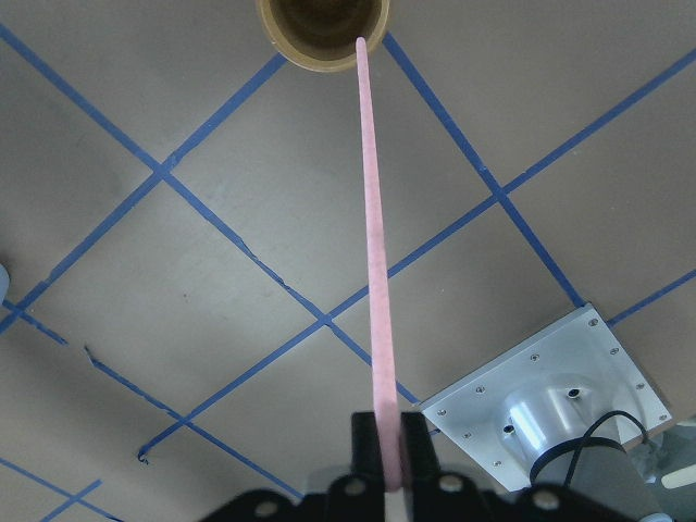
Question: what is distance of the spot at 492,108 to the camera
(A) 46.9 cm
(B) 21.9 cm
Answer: A

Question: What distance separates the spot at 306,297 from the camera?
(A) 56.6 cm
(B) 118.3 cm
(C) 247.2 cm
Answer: A

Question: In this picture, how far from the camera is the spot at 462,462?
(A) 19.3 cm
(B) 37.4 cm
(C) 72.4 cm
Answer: C

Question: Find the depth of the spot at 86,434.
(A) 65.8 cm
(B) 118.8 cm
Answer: A

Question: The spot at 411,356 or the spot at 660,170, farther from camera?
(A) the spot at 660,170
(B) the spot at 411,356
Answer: B

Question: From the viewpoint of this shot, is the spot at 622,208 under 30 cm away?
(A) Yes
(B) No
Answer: B

